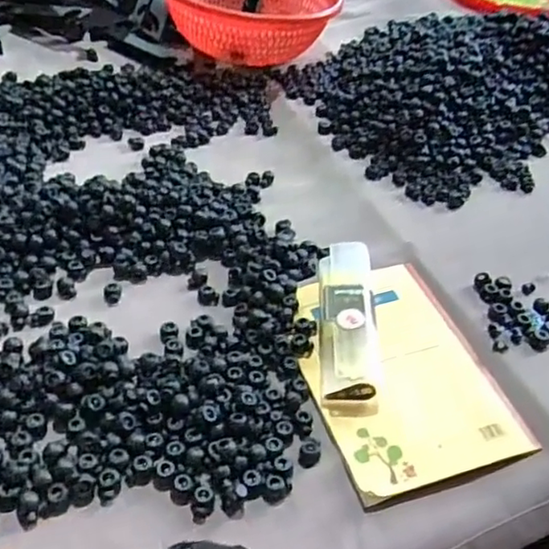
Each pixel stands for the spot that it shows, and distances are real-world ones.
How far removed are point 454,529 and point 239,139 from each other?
0.53 m

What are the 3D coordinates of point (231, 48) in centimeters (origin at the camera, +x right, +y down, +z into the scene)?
(-6.0, -31.1, 86.7)

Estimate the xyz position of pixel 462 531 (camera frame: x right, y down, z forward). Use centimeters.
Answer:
(12.7, 17.4, 42.7)

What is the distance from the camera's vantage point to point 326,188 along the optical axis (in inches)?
28.45

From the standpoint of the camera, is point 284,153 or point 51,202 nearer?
point 51,202

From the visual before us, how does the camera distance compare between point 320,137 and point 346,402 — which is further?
point 320,137

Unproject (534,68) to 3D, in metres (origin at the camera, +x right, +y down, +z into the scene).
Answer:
(0.372, -0.294, 0.900)

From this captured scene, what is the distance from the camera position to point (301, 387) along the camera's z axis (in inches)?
19.43

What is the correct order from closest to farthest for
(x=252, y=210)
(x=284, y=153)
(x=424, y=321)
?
(x=424, y=321)
(x=252, y=210)
(x=284, y=153)

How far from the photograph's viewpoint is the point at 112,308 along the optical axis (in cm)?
55.4

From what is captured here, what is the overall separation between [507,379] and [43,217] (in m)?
0.44

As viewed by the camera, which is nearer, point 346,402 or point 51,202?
point 346,402

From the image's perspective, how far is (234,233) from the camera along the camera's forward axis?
0.61m

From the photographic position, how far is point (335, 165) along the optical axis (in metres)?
0.74

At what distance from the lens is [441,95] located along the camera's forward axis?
76.8 cm

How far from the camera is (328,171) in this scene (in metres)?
0.74

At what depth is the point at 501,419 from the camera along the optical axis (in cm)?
47.9

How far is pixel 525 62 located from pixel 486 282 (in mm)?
476

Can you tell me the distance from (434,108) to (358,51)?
0.802 ft

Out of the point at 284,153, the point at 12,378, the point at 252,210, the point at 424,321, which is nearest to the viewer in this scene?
the point at 12,378

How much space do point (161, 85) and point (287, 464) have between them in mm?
570

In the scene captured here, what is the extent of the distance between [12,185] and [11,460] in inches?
13.24

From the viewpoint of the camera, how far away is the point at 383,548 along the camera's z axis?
1.349 feet
